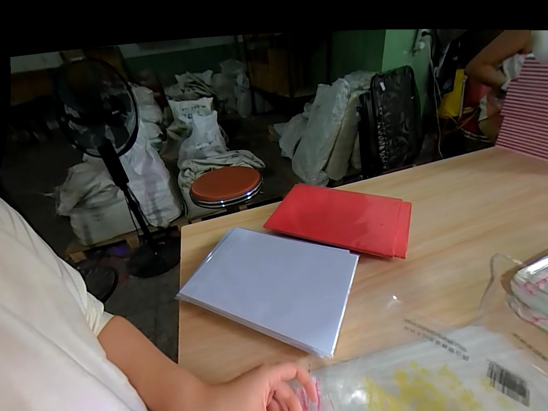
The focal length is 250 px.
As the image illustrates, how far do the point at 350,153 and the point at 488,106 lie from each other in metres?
0.93

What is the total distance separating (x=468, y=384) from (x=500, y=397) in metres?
0.04

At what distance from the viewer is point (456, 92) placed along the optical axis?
7.203 ft

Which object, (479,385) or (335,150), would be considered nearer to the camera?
(479,385)

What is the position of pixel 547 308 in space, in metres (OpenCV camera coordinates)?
(0.416, 0.156, 0.385)

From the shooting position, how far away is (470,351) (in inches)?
14.70

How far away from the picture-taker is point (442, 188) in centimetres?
75.8

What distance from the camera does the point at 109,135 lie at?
51.93 inches

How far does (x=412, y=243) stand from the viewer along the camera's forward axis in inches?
22.42

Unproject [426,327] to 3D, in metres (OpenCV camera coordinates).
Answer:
(0.255, 0.204, 0.422)

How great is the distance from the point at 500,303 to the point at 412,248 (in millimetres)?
168

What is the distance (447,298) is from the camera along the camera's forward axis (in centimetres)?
46.0

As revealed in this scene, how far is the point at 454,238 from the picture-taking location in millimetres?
572

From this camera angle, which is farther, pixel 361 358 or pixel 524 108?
pixel 524 108

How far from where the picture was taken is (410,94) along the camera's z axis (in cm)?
209.9

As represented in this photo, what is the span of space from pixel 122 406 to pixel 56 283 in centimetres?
12.7

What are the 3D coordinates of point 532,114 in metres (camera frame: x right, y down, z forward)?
(0.886, -0.312, 0.865)

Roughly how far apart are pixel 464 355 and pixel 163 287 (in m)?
1.65

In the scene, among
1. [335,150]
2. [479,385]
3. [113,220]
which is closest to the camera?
[479,385]

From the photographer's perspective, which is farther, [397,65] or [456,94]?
[456,94]

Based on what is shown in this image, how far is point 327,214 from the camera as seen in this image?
0.63 metres

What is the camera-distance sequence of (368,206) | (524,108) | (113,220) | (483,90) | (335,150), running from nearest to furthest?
(368,206), (524,108), (483,90), (113,220), (335,150)

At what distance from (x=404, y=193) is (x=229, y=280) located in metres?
0.56
